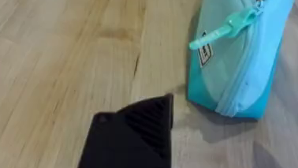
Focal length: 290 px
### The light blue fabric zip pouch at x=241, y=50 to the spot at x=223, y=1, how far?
Approximately 5.9 cm.

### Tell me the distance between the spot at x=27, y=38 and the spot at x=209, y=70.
About 18.4 cm apart.

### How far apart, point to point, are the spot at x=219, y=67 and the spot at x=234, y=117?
6.0 cm

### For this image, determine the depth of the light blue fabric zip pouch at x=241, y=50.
Somewhere near 22.4 cm.

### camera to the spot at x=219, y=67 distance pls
About 24.5 cm.

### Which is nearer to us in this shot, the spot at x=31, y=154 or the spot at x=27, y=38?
The spot at x=31, y=154 is the nearer one.

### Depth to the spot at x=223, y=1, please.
25.8 cm.

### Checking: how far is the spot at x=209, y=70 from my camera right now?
About 25.8 cm from the camera.

